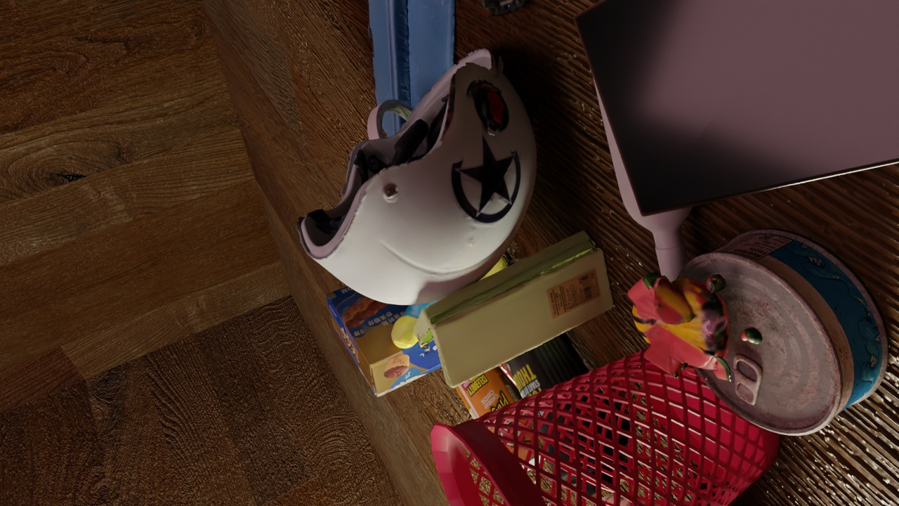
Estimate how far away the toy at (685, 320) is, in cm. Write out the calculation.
Opposite edges: (676, 279), (676, 376)
Actual size ≈ 6.6 cm
Apparent size = 376 - 279 = 97 px
Focal length ≈ 640 px
Depth = focal length * actual size / apparent size = 640 * 6.6 / 97 = 43.5 cm
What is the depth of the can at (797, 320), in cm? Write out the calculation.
Opposite edges: (699, 371), (885, 371)
Actual size ≈ 12.5 cm
Apparent size = 885 - 699 = 186 px
Depth = focal length * actual size / apparent size = 640 * 12.5 / 186 = 43.0 cm
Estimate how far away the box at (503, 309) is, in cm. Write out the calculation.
Opposite edges: (422, 336), (600, 249)
Actual size ≈ 18.6 cm
Apparent size = sqrt((600 - 422)^2 + (336 - 249)^2) = 198 px
Depth = focal length * actual size / apparent size = 640 * 18.6 / 198 = 60.1 cm
